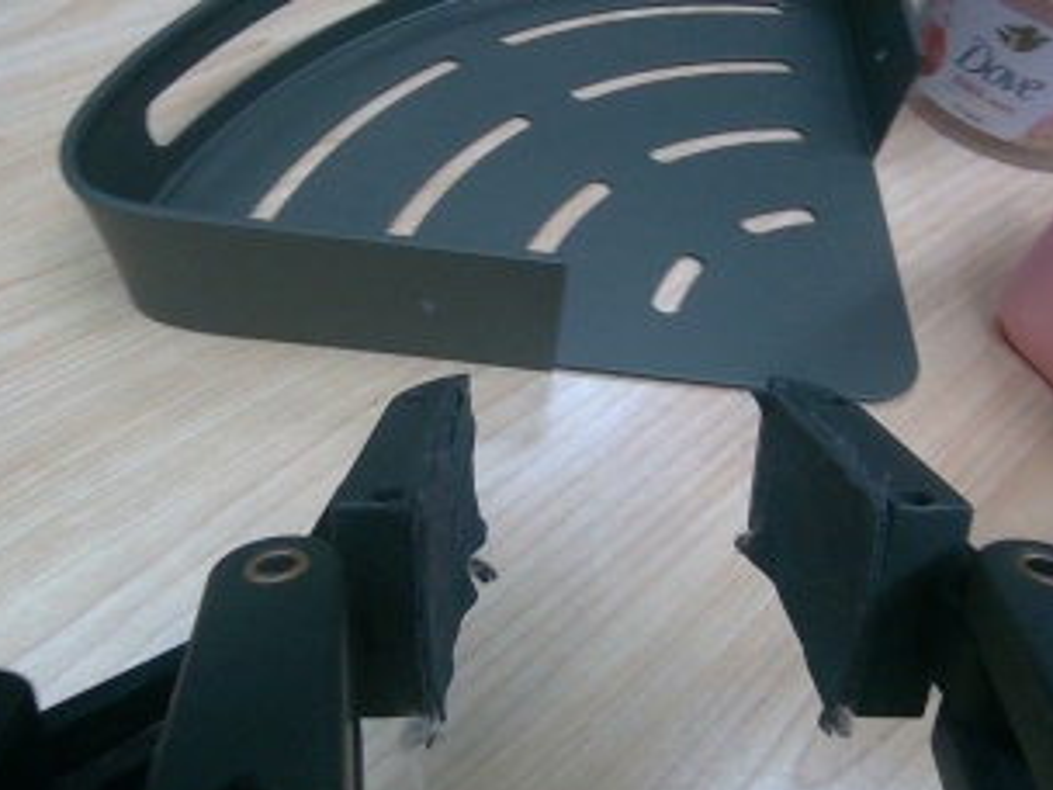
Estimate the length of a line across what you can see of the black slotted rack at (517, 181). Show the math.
Real size ≈ 22.9 cm
Opposite edges: (77, 190), (877, 199)
Size in pixels = √((877 - 77)² + (199 - 190)²) = 800 px
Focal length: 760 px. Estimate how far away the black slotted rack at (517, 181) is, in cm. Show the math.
Depth = focal length · real size / size in pixels = 760 · 22.9 / 800 = 21.8 cm
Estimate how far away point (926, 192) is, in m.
0.253
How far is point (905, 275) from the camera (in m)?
0.230
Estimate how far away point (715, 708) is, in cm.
15.6
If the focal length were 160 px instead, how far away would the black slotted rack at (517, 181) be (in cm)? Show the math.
Depth = focal length · real size / size in pixels = 160 · 22.9 / 800 = 4.6 cm
